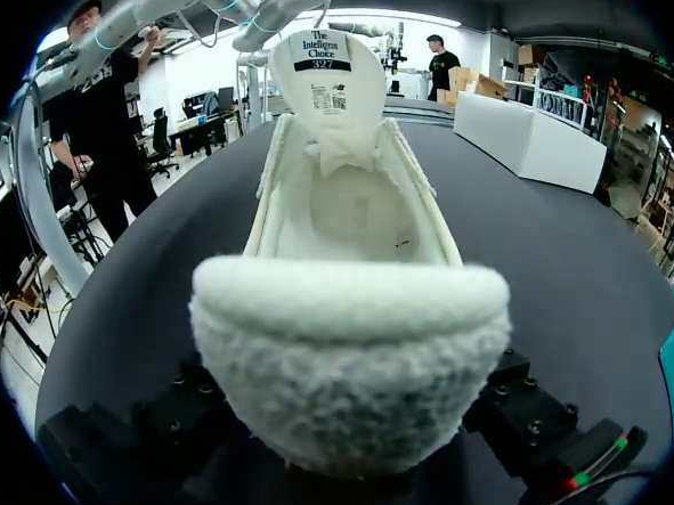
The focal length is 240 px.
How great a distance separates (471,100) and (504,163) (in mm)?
237

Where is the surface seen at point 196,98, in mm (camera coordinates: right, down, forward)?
(-2710, -2859, 3241)

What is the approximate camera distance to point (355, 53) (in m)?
0.097

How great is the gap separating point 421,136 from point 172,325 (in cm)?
64.4

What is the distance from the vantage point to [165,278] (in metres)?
0.185

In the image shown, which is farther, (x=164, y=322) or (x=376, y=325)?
(x=164, y=322)

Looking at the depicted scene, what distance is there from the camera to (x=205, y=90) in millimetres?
3193

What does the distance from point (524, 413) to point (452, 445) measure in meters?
0.069

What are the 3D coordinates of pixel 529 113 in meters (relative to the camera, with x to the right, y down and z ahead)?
(0.342, -0.256, 0.271)

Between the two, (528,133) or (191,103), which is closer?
(528,133)

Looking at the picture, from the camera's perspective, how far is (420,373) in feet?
0.129

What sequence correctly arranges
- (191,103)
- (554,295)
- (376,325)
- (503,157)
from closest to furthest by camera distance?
(376,325) → (554,295) → (503,157) → (191,103)

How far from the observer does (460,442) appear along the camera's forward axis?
8.2 cm

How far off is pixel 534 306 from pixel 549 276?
0.176 ft

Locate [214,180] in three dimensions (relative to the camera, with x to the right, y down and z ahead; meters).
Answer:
(-0.211, -0.121, 0.360)

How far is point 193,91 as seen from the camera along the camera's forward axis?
123.10 inches

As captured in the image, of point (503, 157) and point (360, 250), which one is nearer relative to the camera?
point (360, 250)

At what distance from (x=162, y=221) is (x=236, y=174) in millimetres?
153

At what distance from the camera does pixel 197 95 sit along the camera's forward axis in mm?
3162

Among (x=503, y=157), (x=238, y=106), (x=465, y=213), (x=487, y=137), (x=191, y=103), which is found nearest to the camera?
(x=465, y=213)

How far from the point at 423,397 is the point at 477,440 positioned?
3.88 inches

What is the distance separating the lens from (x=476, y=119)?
0.473 metres

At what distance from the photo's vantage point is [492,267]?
17.9 cm
